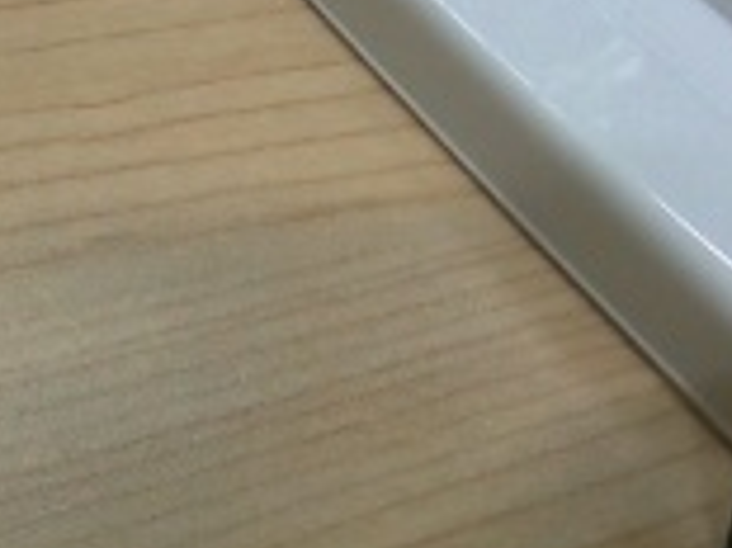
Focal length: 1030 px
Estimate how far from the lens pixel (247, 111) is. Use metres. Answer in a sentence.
The estimated depth of pixel (247, 111) from the camera is 0.124 metres.
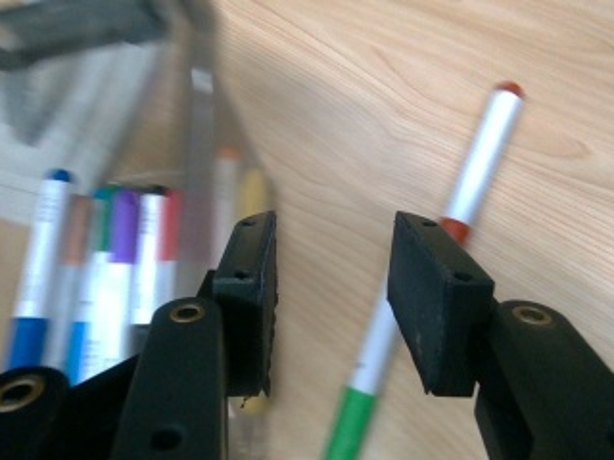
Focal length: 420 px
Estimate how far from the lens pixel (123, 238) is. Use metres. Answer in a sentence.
The estimated depth of pixel (123, 238) from the camera is 0.248 metres.
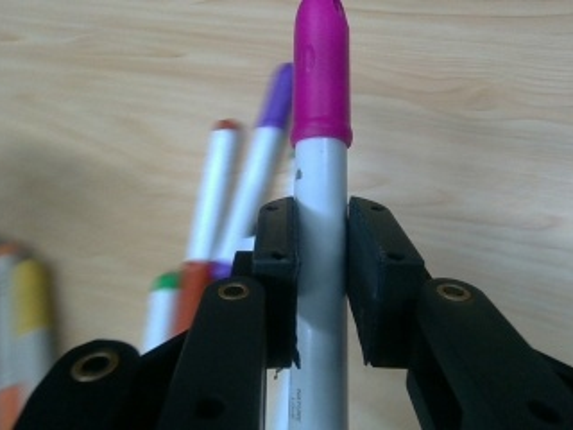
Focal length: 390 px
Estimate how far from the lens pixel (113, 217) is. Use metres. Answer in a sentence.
The estimated depth of pixel (113, 217) from the camera is 0.255 metres.
